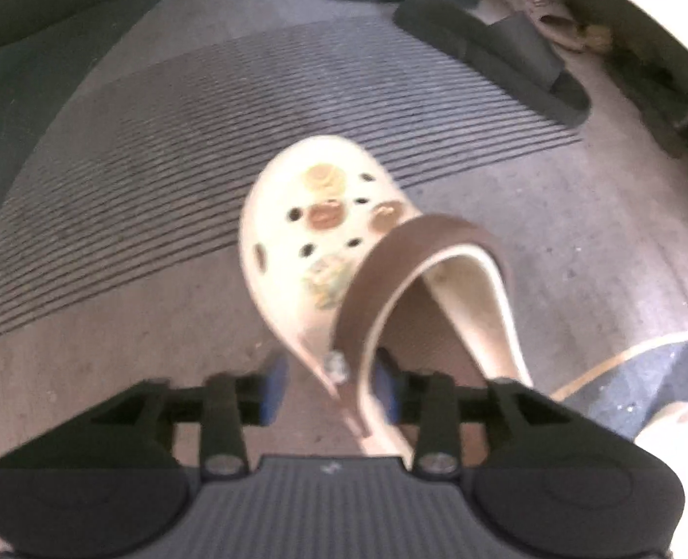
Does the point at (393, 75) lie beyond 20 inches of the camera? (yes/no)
No
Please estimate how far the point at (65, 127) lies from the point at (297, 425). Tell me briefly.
16.0 inches or so.
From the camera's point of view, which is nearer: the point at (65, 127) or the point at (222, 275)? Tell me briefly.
The point at (222, 275), by the look of it.
